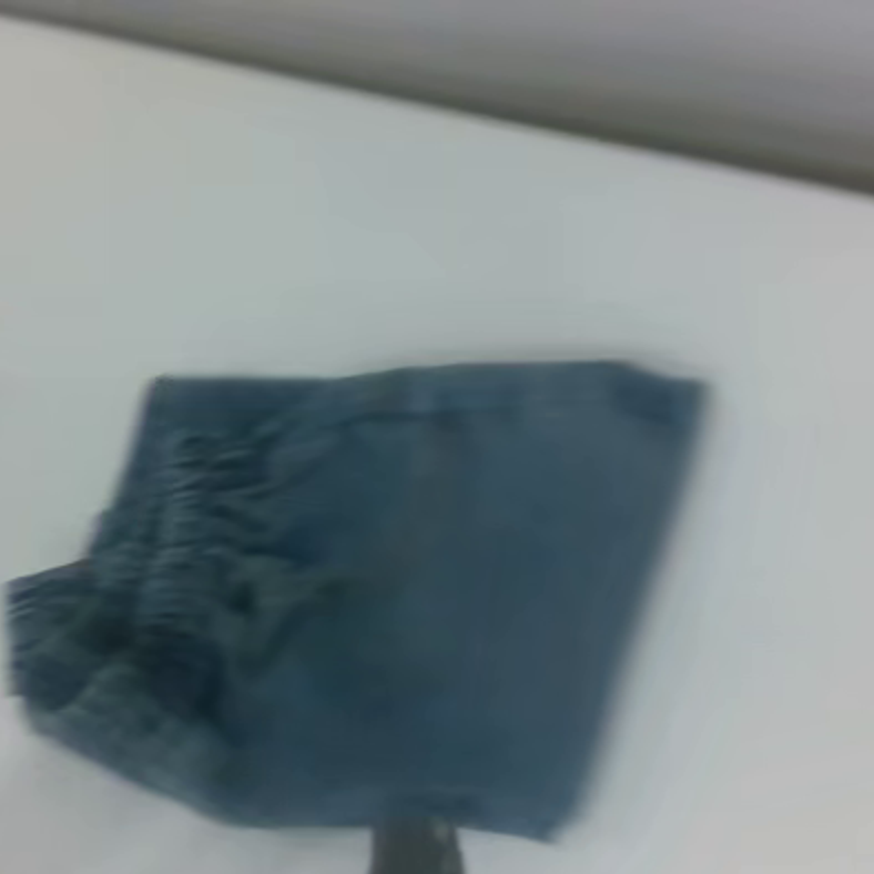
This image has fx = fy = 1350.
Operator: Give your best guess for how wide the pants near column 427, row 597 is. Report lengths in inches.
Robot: 8.2 in
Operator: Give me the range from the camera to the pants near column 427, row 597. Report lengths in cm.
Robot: 57.7 cm
